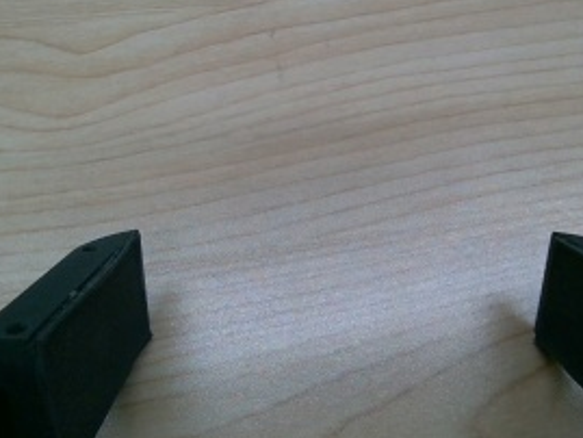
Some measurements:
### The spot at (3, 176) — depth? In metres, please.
0.130

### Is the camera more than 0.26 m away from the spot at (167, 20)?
No.

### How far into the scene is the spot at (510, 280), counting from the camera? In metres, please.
0.115

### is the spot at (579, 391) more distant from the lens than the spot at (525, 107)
No.

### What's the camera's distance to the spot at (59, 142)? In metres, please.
0.136

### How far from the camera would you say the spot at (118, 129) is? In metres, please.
0.138

